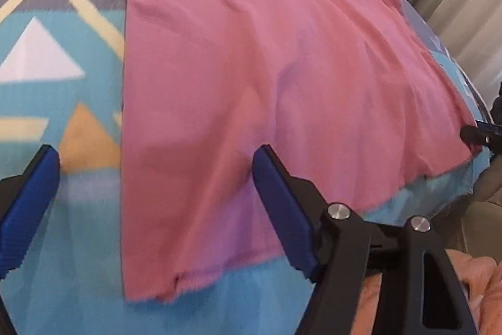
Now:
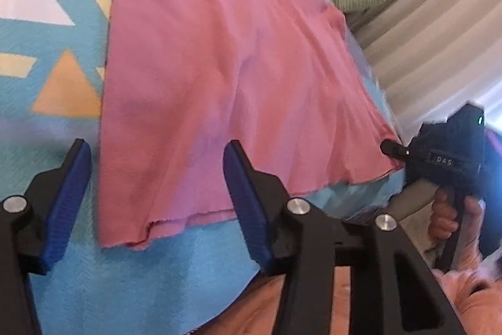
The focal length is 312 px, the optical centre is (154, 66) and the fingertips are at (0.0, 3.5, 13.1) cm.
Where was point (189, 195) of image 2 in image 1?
[226, 236]
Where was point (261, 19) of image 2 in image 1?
[302, 18]
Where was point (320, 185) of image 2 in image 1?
[394, 188]
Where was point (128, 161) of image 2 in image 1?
[153, 209]
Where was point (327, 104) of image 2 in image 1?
[391, 94]
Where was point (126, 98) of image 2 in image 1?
[146, 141]
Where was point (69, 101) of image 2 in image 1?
[86, 155]
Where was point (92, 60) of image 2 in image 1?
[108, 107]
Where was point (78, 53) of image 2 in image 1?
[92, 103]
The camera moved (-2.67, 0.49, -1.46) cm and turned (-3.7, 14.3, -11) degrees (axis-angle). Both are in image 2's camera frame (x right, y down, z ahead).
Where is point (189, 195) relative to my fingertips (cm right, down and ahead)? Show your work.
In image 1: (226, 236)
Lens distortion: large, but it has little effect on this depth
With the camera's turn undone = (226, 236) rotated by (3.7, -14.3, 11) degrees = (116, 212)
Shift in x = 116 - 189 = -73 px
Pixels from centre = 116 - 154 = -38 px
Depth = (focal length * move right - pixels from centre * move ahead) / shift = (312 * (-2.67) - (-38) * (-1.46)) / (-73) = (-833.04 - 55.48) / (-73) = -888.52 / (-73) = 12.2 cm
Right of the camera ~ 1.4 cm
Down from the camera ~ 5.4 cm
Offset = (right, down, depth) - fingertips = (1.4, 5.4, 12.2) - (0.0, 3.5, 13.1) = (1.4, 1.9, -0.9) cm
Would closing now pinch that exact spot? maybe
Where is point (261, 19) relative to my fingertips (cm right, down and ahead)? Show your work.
In image 1: (302, 18)
Lens distortion: too large to triangulate
Depth ~ 24.3 cm
Right of the camera ~ 8.7 cm
Down from the camera ~ -3.9 cm
Offset = (right, down, depth) - fingertips = (8.7, -3.9, 24.3) - (0.0, 3.5, 13.1) = (8.7, -7.4, 11.2) cm
Would closing now pinch that exact spot? no
